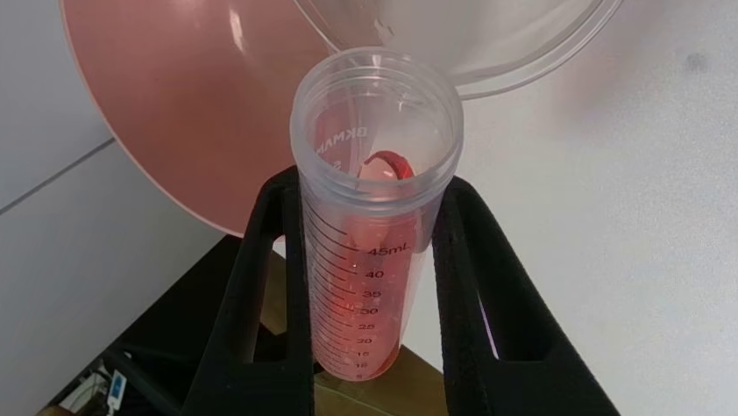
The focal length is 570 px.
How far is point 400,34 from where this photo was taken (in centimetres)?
24.9

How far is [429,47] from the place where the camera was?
0.248 meters

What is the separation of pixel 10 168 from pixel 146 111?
142 millimetres

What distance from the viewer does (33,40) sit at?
1.007 feet

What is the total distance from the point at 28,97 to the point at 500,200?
0.282 metres

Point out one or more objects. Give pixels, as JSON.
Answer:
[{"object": "beaker", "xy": [555, 45]}]

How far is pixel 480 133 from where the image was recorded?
10.23 inches

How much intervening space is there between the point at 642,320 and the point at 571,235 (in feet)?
0.179

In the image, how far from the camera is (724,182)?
0.721 ft

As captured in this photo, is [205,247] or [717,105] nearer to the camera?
[717,105]

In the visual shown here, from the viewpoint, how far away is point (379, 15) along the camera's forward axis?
0.241m

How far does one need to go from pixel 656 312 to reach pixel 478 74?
5.41 inches

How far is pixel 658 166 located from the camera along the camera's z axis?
0.228 m

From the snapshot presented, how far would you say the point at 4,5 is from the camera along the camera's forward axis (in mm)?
277

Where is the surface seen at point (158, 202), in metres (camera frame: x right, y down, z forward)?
(-0.218, -0.006, 0.569)

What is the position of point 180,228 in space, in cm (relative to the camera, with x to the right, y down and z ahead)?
(-22.6, 2.5, 65.9)

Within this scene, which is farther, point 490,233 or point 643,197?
point 643,197

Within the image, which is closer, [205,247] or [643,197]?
[643,197]
